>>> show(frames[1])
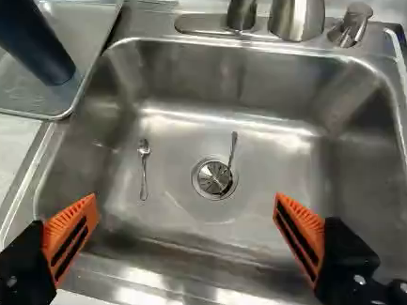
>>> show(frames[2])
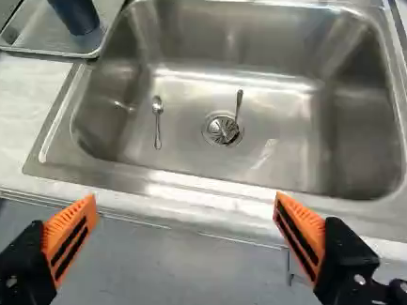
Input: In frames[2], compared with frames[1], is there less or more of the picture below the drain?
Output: more
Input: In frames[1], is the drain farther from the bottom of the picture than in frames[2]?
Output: no
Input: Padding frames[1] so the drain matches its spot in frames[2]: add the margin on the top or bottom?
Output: bottom
